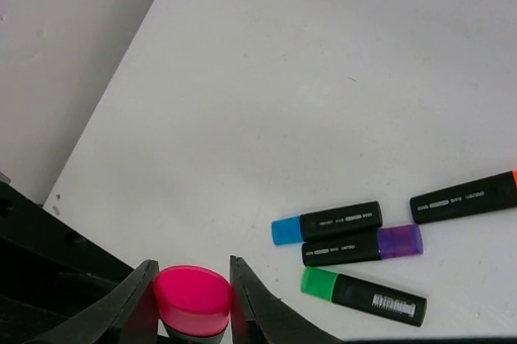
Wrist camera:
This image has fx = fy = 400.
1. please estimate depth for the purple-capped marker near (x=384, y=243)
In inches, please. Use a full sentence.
The depth of the purple-capped marker near (x=384, y=243) is 13.2 in.
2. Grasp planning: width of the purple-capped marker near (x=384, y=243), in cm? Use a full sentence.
A grasp on the purple-capped marker near (x=384, y=243) requires a jaw opening of about 2.4 cm.
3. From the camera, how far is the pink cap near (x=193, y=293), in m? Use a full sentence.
The estimated depth of the pink cap near (x=193, y=293) from the camera is 0.129 m.
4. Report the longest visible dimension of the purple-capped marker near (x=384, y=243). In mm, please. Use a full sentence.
Physically, the purple-capped marker near (x=384, y=243) is about 104 mm in length.
